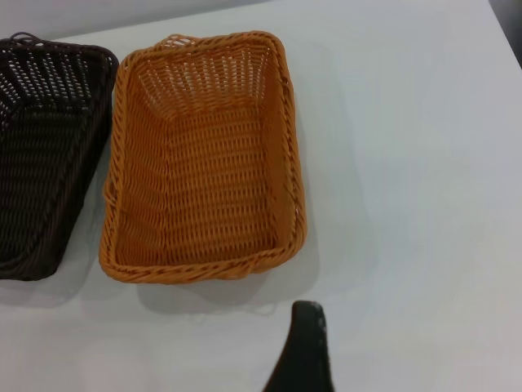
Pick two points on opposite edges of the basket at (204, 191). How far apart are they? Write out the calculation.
Real size ~ 19.9 cm
Edges: (110, 162), (297, 154)
Apparent size = sqrt((297 - 110)**2 + (162 - 154)**2) = 187 px
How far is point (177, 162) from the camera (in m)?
0.608
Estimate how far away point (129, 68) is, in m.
0.584
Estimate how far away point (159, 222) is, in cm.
56.2
